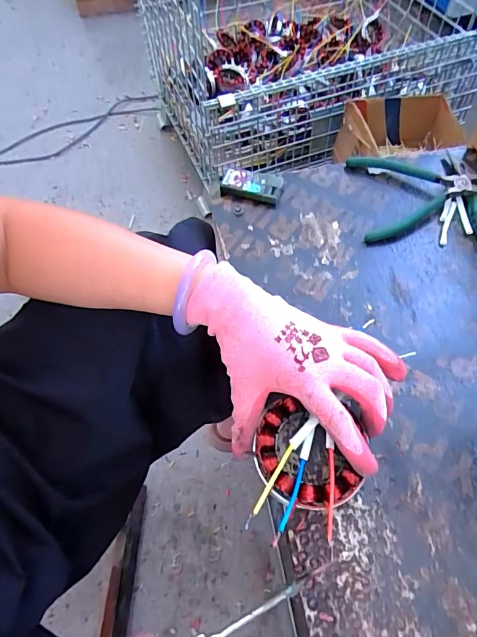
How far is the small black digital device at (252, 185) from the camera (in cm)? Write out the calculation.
Endpoints: (221, 179), (282, 192)
Physical size: about 7.1 cm
Size in the image = sqrt((282 - 221)^2 + (192 - 179)^2) = 62 px
Focal length: about 420 px
Depth = focal length * physical size / size in the image = 420 * 7.1 / 62 = 48.1 cm
